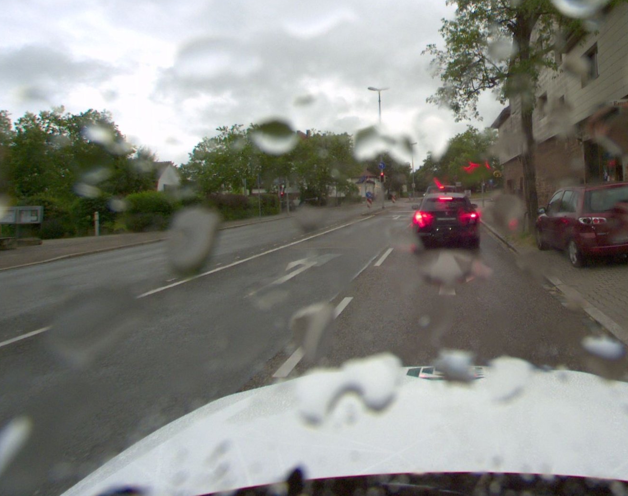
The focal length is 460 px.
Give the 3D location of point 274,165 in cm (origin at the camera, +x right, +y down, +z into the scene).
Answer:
(-479, -1104, 6560)

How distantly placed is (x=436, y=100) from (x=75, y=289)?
10.9m

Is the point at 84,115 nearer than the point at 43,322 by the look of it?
No

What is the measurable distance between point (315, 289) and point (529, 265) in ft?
14.1

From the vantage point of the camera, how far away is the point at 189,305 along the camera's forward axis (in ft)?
23.4

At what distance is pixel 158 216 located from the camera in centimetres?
2679

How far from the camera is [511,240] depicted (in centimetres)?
1199

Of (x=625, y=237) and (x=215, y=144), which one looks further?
(x=215, y=144)

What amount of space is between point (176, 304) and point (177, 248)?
9263 millimetres

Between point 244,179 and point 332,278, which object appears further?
point 244,179

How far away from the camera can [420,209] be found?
1194cm

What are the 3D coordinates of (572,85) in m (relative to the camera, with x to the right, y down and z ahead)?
(9.28, -5.75, 14.61)

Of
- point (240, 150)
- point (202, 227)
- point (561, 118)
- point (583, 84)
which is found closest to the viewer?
point (583, 84)

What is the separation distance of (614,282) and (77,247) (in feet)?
60.2

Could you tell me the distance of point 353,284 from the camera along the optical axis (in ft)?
25.5

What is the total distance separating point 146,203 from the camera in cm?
2704

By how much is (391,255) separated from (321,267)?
2.37 metres

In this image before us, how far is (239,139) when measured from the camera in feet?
213

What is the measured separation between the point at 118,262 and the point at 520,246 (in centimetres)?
1038

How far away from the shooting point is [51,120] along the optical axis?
64.9m

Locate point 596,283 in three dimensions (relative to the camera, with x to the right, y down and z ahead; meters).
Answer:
(4.66, 0.65, 6.94)

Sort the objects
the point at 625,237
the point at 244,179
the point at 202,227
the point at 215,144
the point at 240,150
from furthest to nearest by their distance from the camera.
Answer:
the point at 215,144 → the point at 240,150 → the point at 244,179 → the point at 202,227 → the point at 625,237

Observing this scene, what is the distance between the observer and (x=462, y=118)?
15.8 meters
